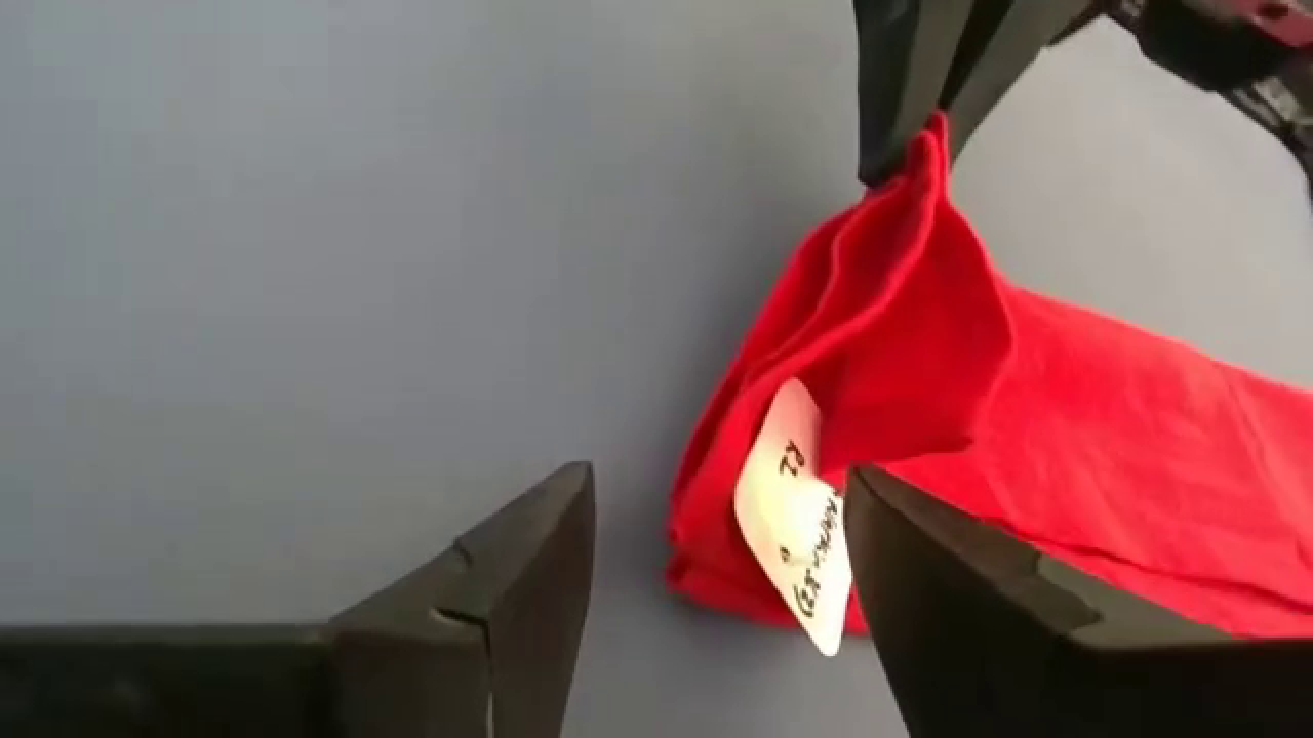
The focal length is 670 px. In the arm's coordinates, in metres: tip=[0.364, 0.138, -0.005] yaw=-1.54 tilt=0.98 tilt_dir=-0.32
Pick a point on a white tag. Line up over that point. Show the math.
White tag: at (801, 523)
Going straight down, the gripper lands at: (723, 484)
Offset right in the picture ≈ 0.016 m
Offset up in the picture ≈ -0.004 m
Picture right, in the arm's axes = (cos(yaw), sin(yaw)) = (cos(-1.54), sin(-1.54)) = (0.031, -1.000)
Picture up, in the arm's axes = (-sin(yaw), cos(yaw)) = (1.000, 0.031)
Move = offset right · picture right + offset up · picture up = 0.016 · (0.031, -1.000) + (-0.004) · (1.000, 0.031) = (-0.004, -0.016) m
Goal = tip + move = (0.364, 0.138) + (-0.004, -0.016) = (0.360, 0.122) m
Length of the move = √((-0.004)² + (-0.016)²) = 0.016 m
Lined up to begin with (within 0.02 m)? 0.016 < 0.02, so yes
